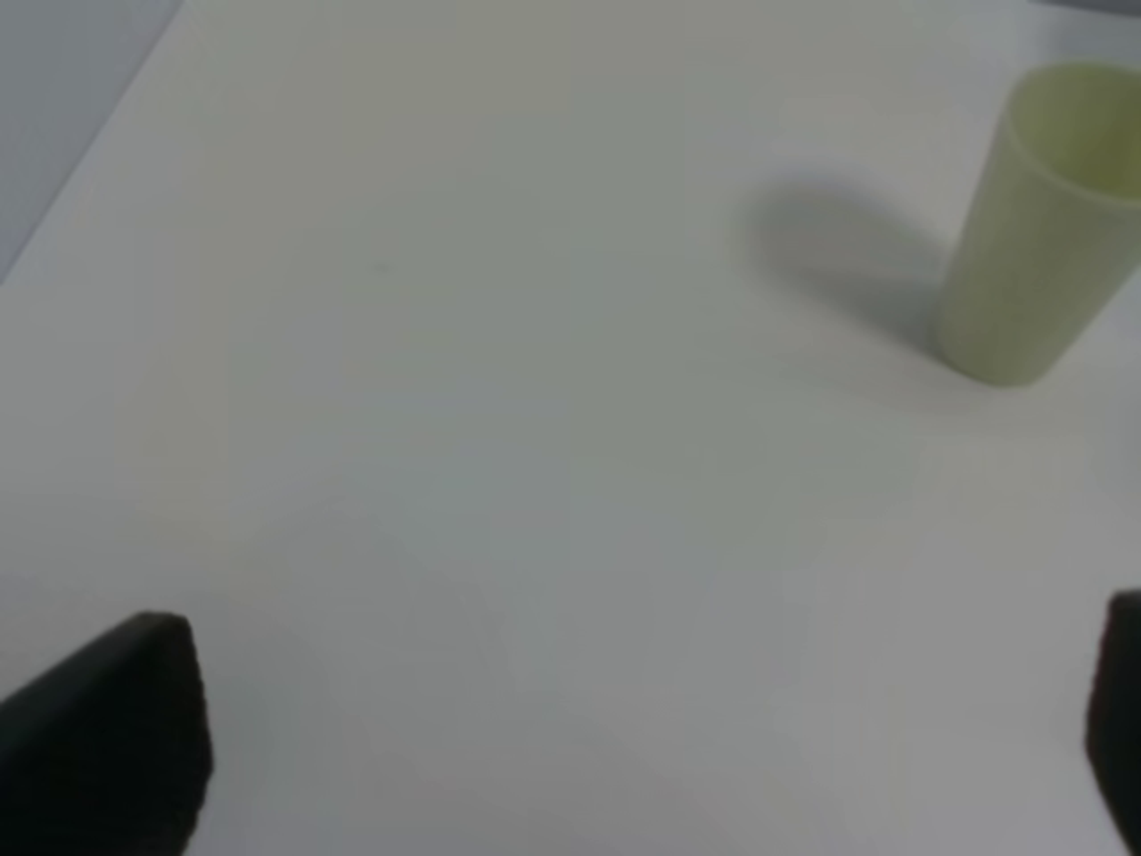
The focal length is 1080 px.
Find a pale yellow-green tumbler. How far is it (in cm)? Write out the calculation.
Pixel: (1043, 222)
Edge pixels: (1002, 386), (1114, 66)
Apparent size = √((1114 − 1002)² + (386 − 66)²) = 339 px
True size ≈ 12.9 cm
Distance from the camera = focal length × true size / apparent size = 1080 × 12.9 / 339 = 41.1 cm
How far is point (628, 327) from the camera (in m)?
0.473
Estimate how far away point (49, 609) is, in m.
0.373
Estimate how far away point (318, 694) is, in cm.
35.7
